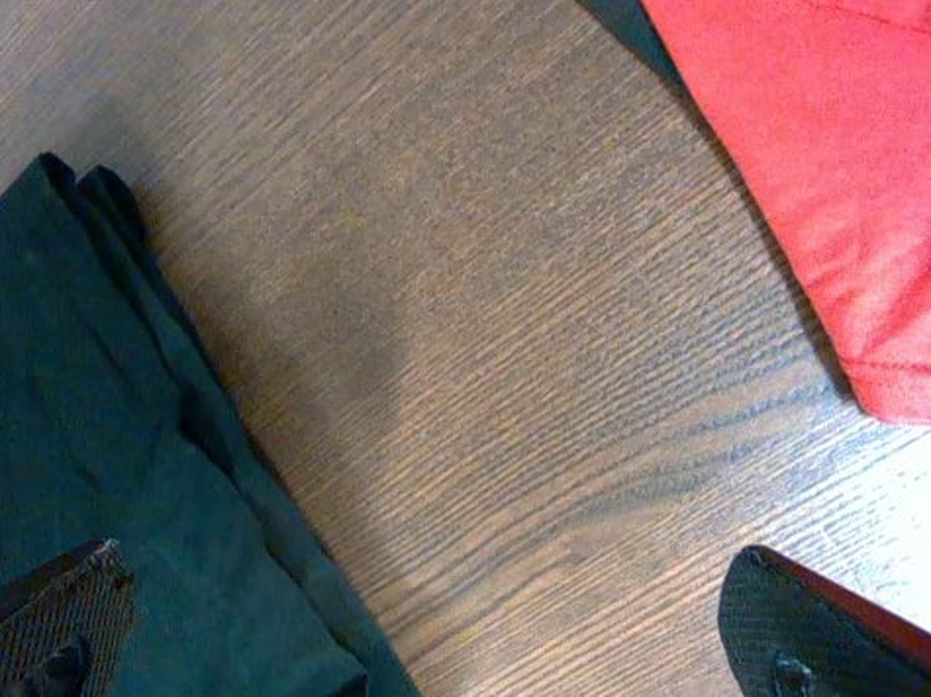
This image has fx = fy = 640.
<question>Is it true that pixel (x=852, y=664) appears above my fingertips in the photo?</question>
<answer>no</answer>
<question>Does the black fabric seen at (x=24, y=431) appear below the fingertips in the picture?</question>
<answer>no</answer>
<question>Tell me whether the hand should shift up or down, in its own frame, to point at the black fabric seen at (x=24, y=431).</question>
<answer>down</answer>
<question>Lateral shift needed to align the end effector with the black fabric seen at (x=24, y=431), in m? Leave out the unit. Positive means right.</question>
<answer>-0.169</answer>
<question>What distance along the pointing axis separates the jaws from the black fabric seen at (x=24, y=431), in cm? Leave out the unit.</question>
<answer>15.1</answer>
